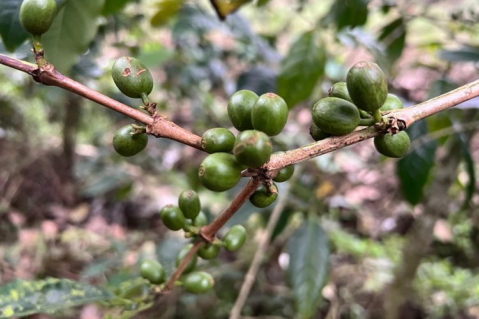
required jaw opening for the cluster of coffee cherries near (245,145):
0.029 metres
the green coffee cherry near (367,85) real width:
0.015 metres
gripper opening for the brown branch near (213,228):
0.004 metres
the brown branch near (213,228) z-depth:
0.217 metres
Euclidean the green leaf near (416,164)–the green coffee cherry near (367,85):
0.213 metres
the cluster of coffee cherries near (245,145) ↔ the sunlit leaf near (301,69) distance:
0.233 metres
